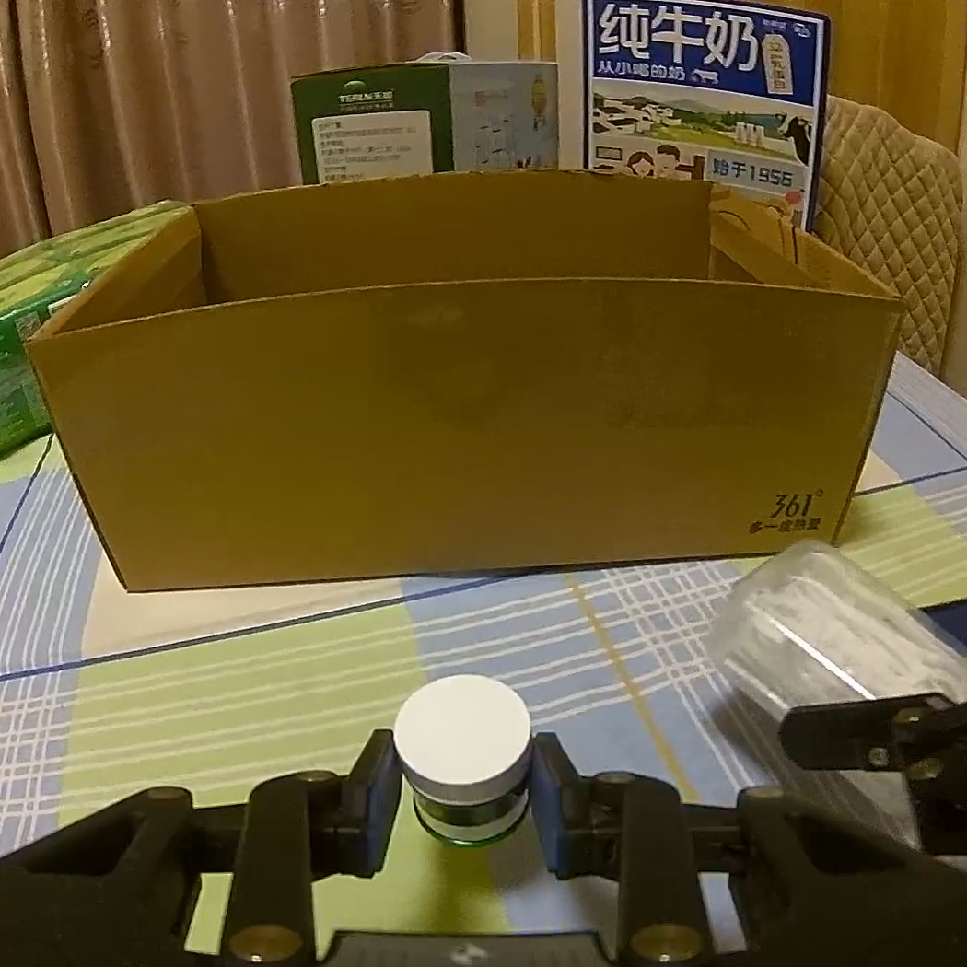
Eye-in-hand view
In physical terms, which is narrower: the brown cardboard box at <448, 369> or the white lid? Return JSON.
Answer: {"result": "white lid"}
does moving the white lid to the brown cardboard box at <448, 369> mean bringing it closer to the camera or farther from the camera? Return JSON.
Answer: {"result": "farther"}
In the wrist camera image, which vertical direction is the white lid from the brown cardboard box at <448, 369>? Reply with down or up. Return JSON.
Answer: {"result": "down"}
